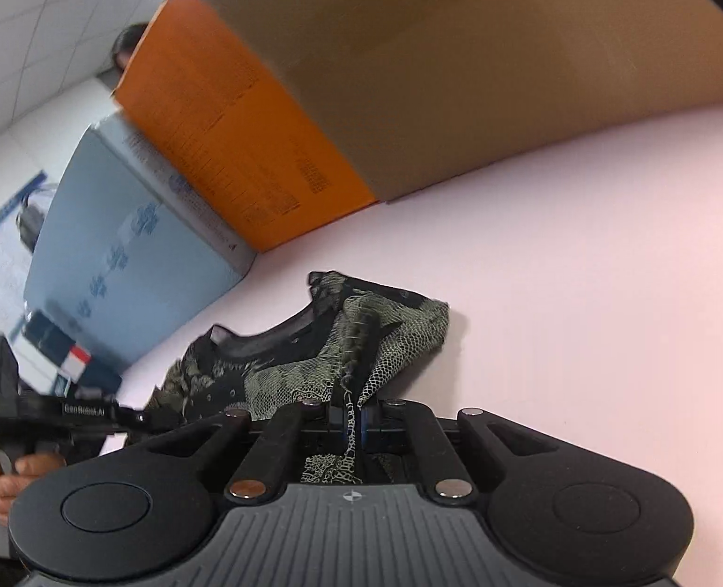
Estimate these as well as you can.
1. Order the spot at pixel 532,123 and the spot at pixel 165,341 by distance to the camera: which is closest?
Going with the spot at pixel 532,123.
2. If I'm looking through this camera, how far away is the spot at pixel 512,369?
Its depth is about 0.130 m.
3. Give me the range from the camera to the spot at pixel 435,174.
Roughly 0.270 m from the viewpoint.
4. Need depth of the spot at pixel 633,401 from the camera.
The spot at pixel 633,401 sits about 0.088 m away.
